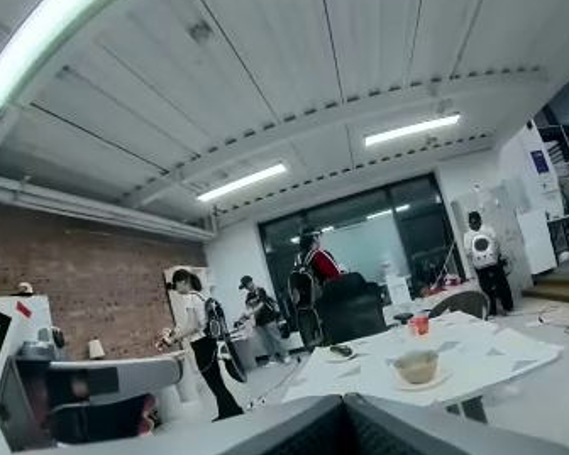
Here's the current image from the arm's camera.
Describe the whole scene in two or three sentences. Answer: Several people, some wearing backpacks or similar gear, are standing around an indoor workspace with a brick wall on the left and bright strip lights on the ceiling. In the foreground is a white table with a bowl, a red cup-like item and a small dark object on it. A dark office chair stands behind the table, near large dark-framed windows.
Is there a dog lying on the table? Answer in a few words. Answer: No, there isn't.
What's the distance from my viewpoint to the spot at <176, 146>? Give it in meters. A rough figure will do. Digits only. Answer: 2.9
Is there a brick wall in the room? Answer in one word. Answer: Yes
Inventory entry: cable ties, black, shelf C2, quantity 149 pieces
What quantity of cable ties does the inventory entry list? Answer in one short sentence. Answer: The entry lists 149 pieces.
